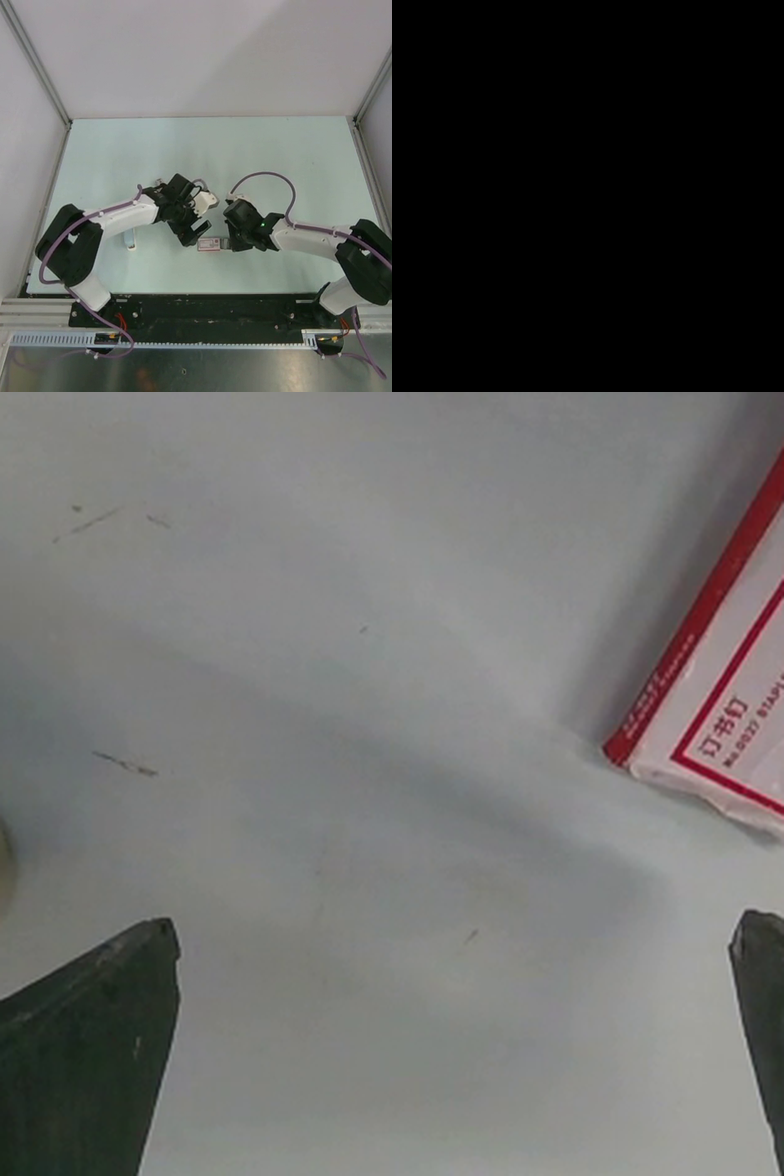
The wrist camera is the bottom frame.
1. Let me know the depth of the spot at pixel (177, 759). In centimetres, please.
~16.7 centimetres
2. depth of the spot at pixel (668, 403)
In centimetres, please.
~14.5 centimetres
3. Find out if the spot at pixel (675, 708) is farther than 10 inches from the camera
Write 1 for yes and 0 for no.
0
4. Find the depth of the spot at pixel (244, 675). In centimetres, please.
~16.1 centimetres
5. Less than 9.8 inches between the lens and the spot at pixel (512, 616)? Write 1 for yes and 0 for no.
1
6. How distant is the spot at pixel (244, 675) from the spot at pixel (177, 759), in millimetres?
~19 millimetres
